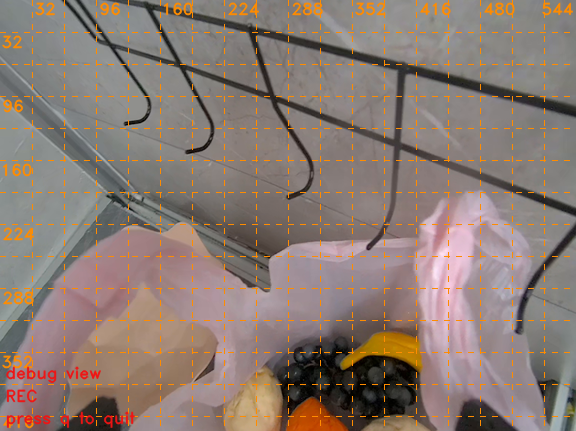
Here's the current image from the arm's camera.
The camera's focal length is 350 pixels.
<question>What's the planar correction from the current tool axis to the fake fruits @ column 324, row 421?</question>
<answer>right: 0.040 meters / down: 0.257 meters</answer>
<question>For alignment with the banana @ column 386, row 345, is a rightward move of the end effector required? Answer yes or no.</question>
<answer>yes</answer>
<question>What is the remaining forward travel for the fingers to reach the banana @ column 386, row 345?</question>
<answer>0.215 meters</answer>
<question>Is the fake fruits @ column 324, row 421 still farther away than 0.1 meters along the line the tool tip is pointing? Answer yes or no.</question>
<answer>yes</answer>
